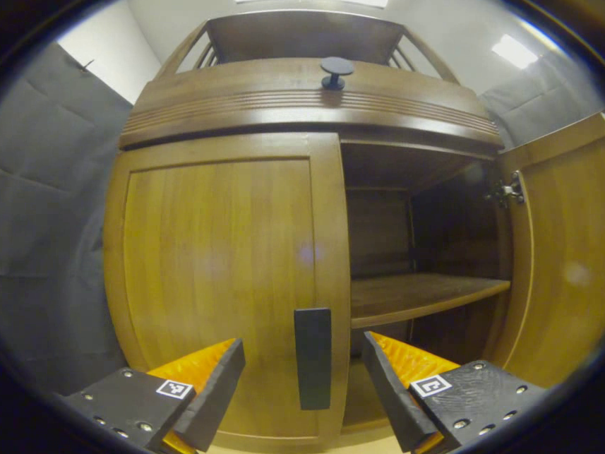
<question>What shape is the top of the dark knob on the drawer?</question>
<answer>Round and flat, like a disc</answer>
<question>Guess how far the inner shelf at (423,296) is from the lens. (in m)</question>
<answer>Somewhere near 0.285 m.</answer>
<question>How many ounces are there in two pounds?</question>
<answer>32 ounces</answer>
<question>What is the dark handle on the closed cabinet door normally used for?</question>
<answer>It is used for pulling the door open and pushing it shut.</answer>
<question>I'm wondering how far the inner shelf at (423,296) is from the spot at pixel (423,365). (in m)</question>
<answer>Straight line: 0.226 m.</answer>
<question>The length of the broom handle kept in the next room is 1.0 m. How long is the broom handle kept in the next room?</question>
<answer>The broom handle is 1.0 m long.</answer>
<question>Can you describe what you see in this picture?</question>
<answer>I see a wooden cabinet with its left door closed and its right door open, showing empty shelving inside, with my two gripper fingers in front of it.</answer>
